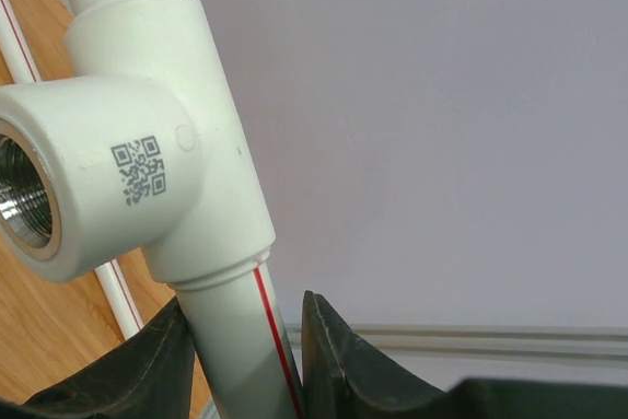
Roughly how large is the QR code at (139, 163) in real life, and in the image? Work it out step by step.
Real span ≈ 1.1 cm
Edges: (133, 141), (148, 195)
Span in pixels = sqrt((148 - 133)^2 + (195 - 141)^2) = 56 px
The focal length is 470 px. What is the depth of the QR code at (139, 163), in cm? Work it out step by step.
Distance = focal length * real span / span in pixels = 470 * 1.1 / 56 = 9.2 cm
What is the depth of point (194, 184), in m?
0.103
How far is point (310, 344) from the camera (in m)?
0.110
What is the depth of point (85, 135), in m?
0.085
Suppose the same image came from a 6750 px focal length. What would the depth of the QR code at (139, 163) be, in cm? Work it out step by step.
Distance = focal length * real span / span in pixels = 6750 * 1.1 / 56 = 132.6 cm
